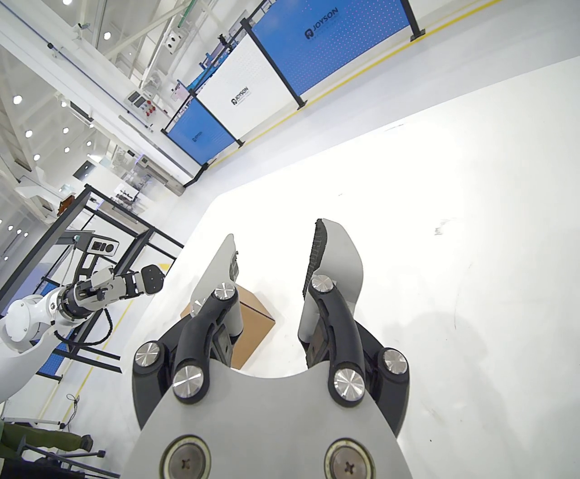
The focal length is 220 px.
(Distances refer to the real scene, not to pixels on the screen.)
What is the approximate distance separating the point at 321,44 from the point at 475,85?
1729 millimetres

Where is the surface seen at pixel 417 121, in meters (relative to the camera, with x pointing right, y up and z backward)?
(0.220, 0.180, -0.329)

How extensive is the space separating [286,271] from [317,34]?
9.389 feet

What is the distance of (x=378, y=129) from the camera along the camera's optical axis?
389mm

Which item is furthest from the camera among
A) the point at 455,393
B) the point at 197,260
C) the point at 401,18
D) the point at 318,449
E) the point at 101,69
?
the point at 101,69

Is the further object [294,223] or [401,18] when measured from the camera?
[401,18]

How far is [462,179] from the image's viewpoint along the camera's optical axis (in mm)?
230

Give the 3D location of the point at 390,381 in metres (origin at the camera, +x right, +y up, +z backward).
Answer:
(0.033, -0.043, -0.062)

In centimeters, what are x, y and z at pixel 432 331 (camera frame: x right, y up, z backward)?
(13.0, -8.2, -17.6)

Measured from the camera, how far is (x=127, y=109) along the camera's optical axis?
2.974 meters

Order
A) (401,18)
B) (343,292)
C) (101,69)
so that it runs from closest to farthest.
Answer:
(343,292), (401,18), (101,69)

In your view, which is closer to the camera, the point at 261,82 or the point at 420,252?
the point at 420,252

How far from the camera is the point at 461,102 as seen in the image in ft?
0.940

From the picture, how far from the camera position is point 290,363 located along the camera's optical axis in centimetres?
24.7

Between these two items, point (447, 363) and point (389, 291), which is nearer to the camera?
point (447, 363)

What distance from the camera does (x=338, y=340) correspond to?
6.7 cm

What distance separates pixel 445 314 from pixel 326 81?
3.095 m

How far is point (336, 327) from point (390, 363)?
2.0 cm

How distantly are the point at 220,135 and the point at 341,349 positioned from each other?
3915 millimetres

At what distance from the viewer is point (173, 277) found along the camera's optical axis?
0.629 m

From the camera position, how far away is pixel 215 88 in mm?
2916

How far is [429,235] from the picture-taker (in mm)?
223

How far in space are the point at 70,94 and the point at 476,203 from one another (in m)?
4.154
